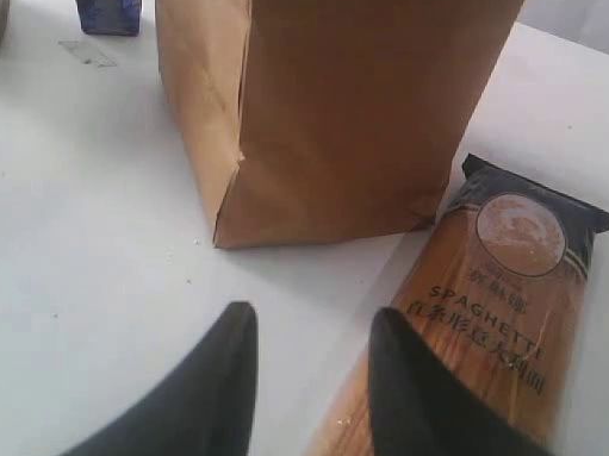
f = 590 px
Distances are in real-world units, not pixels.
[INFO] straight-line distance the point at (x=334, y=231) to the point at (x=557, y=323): 12.9cm
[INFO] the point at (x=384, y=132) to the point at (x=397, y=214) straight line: 7.3cm
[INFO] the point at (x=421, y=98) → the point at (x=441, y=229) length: 9.3cm
